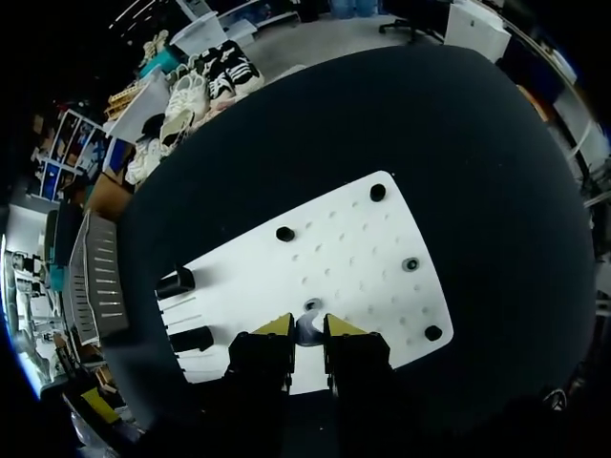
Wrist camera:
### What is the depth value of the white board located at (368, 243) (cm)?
Roughly 15.0 cm.

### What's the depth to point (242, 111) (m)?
Maybe 0.214 m.

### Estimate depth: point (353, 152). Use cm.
It's about 17.1 cm away.

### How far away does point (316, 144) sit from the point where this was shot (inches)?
It's 7.1 in away.

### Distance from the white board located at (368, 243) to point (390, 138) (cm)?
10.6 cm or so.

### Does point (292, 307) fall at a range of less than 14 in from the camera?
yes

